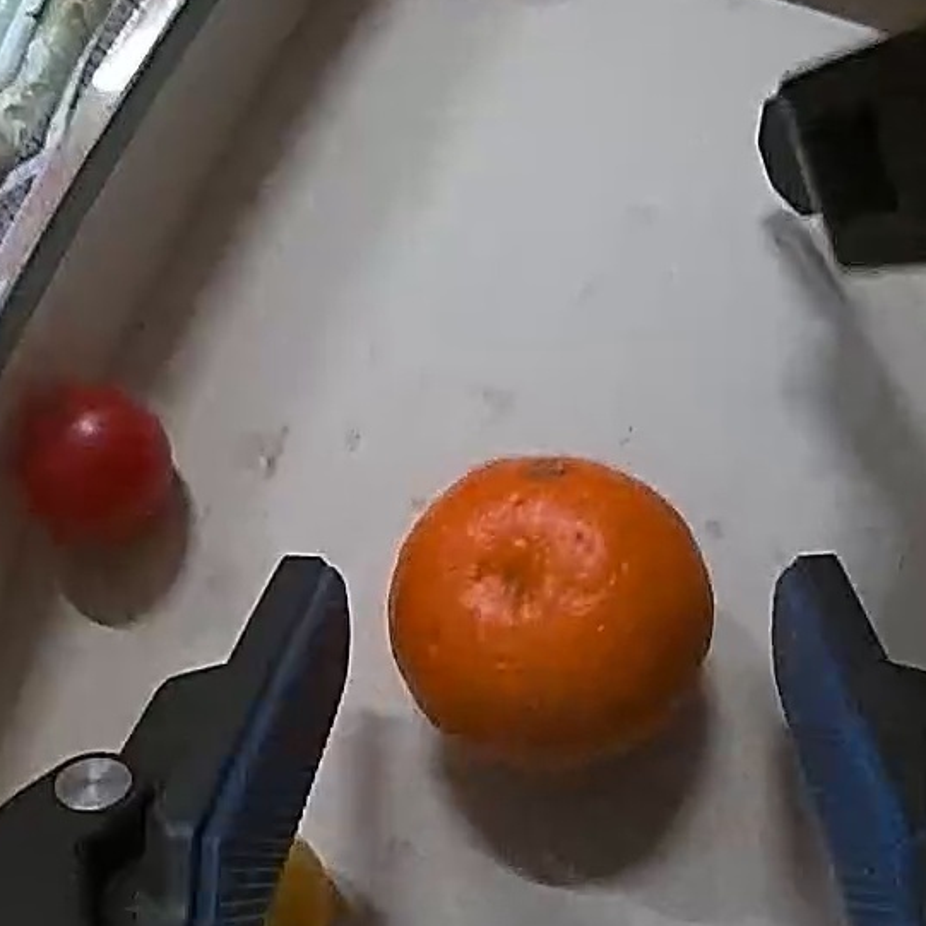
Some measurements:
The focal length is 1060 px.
Would a person facing the camera see the orange mandarin at column 552, row 608 to the right of the red tomato at column 93, row 463?
Answer: no
If this photo were flipped left-to-right, would the orange mandarin at column 552, row 608 appear to the right or left of the red tomato at column 93, row 463?
Answer: left
If a printer prints this photo starting from its top edge, which of the red tomato at column 93, row 463 or the orange mandarin at column 552, row 608 gets printed first?
Answer: the red tomato
